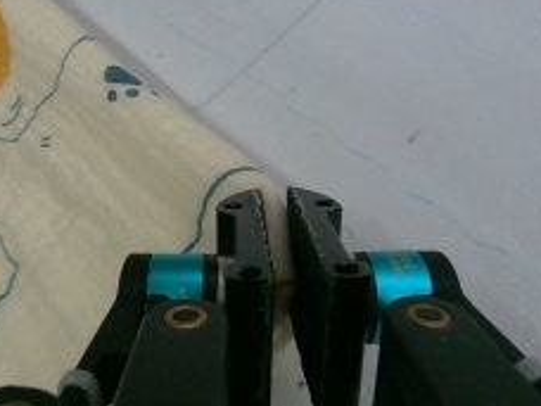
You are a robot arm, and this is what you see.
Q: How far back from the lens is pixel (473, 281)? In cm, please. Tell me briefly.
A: From where the picture was taken, pixel (473, 281) is about 12.2cm away.
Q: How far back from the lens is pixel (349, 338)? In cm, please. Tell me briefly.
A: From where the picture was taken, pixel (349, 338) is about 8.0cm away.
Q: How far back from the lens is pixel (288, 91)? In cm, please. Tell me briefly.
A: From where the picture was taken, pixel (288, 91) is about 15.4cm away.
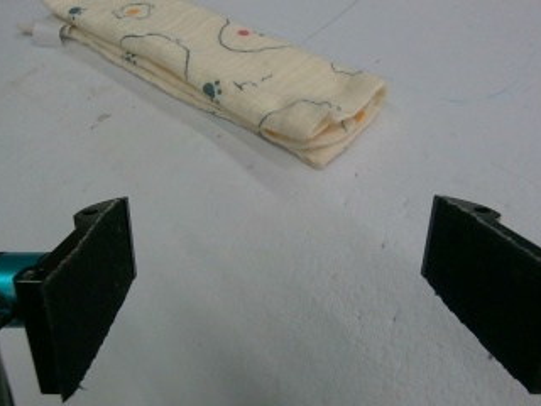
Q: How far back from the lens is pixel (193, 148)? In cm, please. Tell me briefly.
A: From where the picture was taken, pixel (193, 148) is about 21.2cm away.
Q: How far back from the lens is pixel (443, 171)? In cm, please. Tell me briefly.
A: From where the picture was taken, pixel (443, 171) is about 19.3cm away.
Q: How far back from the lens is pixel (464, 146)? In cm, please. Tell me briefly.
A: From where the picture was taken, pixel (464, 146) is about 20.1cm away.
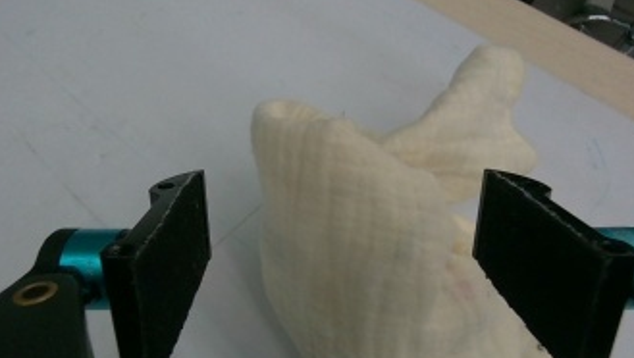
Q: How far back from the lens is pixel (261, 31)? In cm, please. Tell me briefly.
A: From where the picture was taken, pixel (261, 31) is about 26.6cm away.
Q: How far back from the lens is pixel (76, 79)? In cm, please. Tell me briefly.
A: From where the picture was taken, pixel (76, 79) is about 23.8cm away.
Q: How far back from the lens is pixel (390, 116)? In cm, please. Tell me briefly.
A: From where the picture was taken, pixel (390, 116) is about 23.8cm away.
